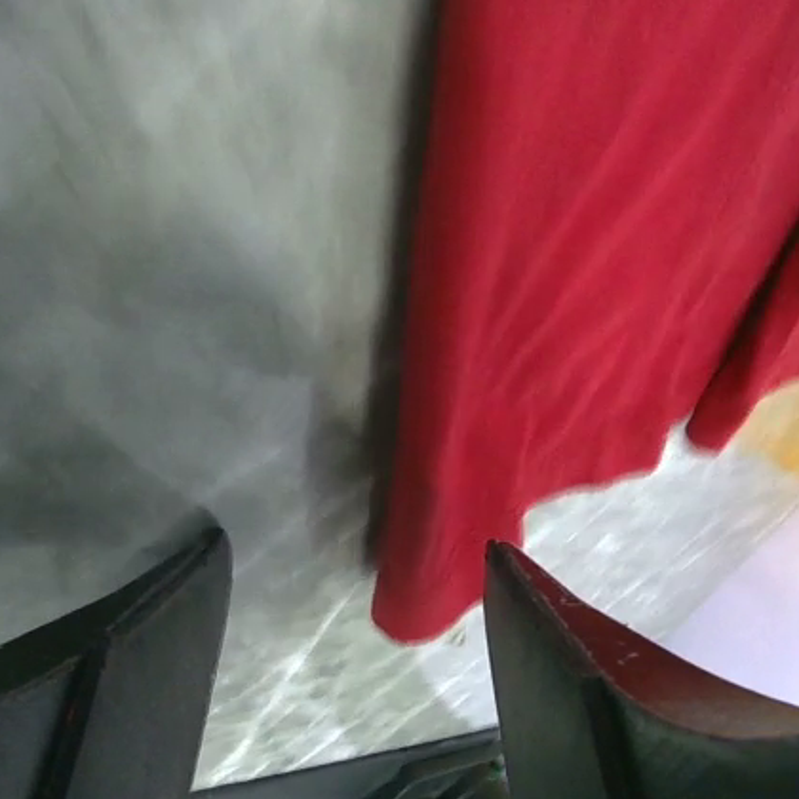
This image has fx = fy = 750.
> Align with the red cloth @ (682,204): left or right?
Going by the photo, right.
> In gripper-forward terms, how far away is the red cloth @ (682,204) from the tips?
About 61 mm, forward only.
